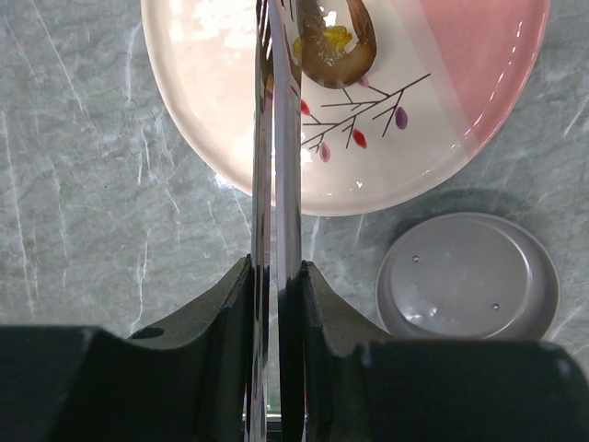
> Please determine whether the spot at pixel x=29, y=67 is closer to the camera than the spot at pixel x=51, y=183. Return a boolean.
True
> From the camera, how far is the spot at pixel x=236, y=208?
Somewhere near 0.260 m.
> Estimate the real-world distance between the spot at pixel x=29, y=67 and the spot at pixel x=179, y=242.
The distance is about 0.150 m.
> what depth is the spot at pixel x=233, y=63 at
The depth is 0.207 m.
